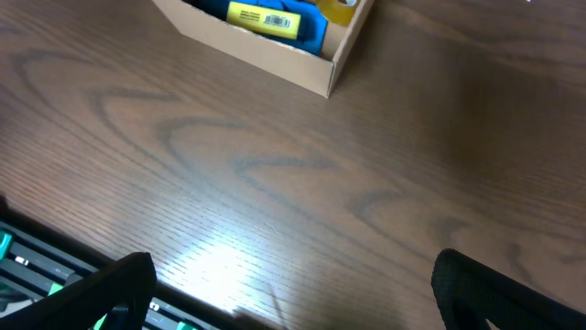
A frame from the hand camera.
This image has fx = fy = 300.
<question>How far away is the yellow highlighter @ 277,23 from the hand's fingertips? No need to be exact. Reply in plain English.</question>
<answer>The Euclidean distance from the gripper fingertips to the yellow highlighter @ 277,23 is 0.27 metres.</answer>
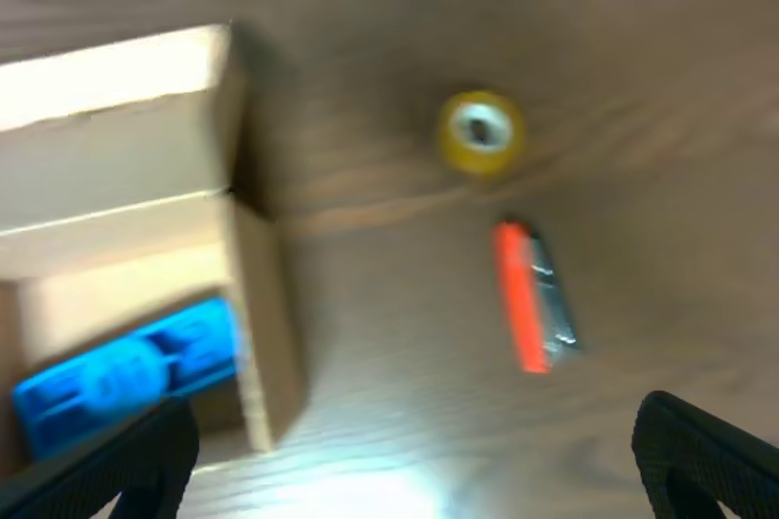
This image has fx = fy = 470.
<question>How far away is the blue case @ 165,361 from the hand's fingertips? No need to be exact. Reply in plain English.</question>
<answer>The Euclidean distance from the gripper fingertips to the blue case @ 165,361 is 0.27 metres.</answer>
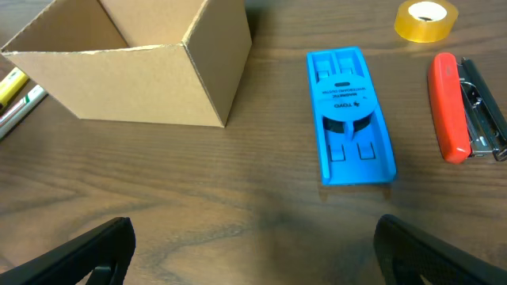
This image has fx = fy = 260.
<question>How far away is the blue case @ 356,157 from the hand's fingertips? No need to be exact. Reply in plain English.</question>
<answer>The Euclidean distance from the gripper fingertips to the blue case @ 356,157 is 0.14 metres.</answer>
